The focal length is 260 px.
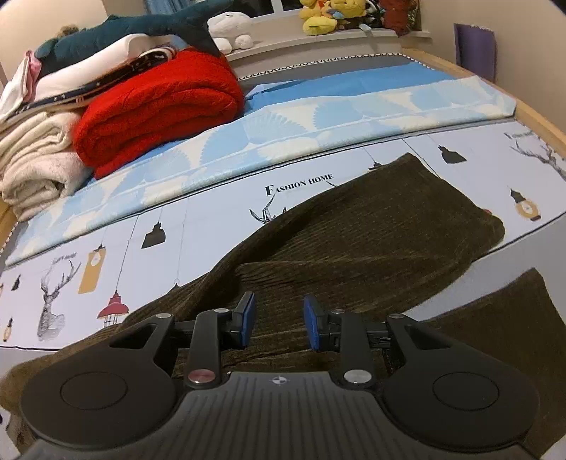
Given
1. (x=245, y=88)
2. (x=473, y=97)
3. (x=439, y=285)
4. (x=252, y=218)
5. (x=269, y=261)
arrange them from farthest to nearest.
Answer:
1. (x=245, y=88)
2. (x=473, y=97)
3. (x=252, y=218)
4. (x=269, y=261)
5. (x=439, y=285)

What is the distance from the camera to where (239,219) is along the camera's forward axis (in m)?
0.434

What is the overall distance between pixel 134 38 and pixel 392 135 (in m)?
0.781

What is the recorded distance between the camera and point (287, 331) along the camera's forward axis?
281mm

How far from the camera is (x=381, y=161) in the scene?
45.3 centimetres

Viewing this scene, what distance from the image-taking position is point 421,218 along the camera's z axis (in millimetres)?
346

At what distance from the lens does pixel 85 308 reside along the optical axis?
1.248ft

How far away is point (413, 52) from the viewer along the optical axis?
855 millimetres

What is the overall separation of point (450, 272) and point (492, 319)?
0.086 m

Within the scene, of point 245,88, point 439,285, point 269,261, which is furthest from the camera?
point 245,88

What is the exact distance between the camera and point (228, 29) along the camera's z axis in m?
0.867

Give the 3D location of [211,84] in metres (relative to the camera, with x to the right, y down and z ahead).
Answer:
(-0.183, -0.423, 0.614)

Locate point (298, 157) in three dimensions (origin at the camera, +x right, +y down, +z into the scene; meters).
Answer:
(0.039, -0.165, 0.516)

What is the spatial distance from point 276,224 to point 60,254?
59.2 cm

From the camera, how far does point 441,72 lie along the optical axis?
68.6 cm

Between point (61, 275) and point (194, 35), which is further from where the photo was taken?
point (194, 35)

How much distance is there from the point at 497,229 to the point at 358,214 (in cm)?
22.4

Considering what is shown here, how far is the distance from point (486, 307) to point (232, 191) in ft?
1.500

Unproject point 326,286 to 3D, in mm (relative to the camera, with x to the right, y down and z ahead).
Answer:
(57, 57, 312)

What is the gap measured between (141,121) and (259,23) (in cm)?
109.6

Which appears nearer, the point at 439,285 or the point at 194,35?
the point at 439,285

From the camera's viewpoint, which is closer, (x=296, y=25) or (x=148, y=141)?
(x=148, y=141)

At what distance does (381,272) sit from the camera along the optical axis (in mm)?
306
